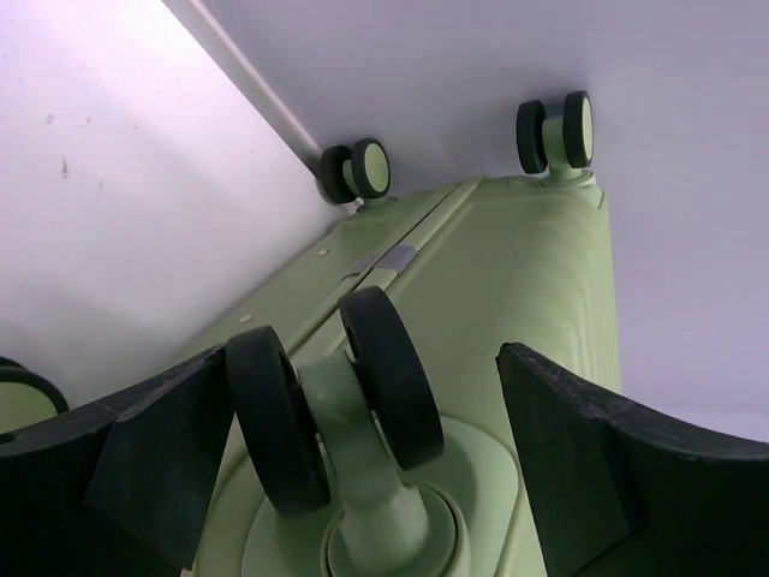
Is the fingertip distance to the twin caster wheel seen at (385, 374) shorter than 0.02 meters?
no
